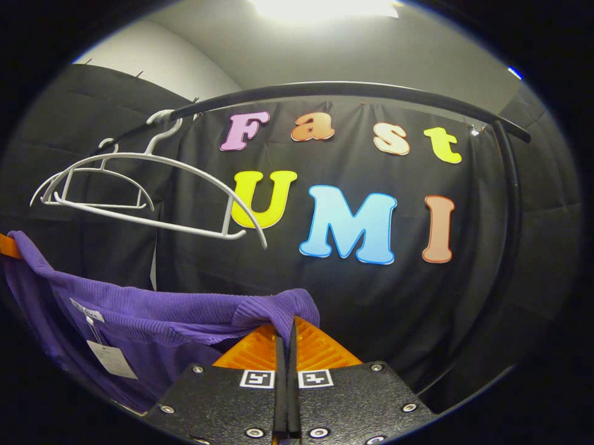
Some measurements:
From the camera's point of view, is the spot at pixel column 202, row 203 or the spot at pixel column 403, row 224 farther away?
Answer: The spot at pixel column 202, row 203.
Does the spot at pixel column 267, row 183 sit beyond the 400 millimetres mark from the camera? True or false?
Answer: True.
Find the distance between the spot at pixel column 202, row 203 and the spot at pixel column 267, row 183. No need to be exact. Say it as you would aloud.
Answer: Three hundred sixty-three millimetres.
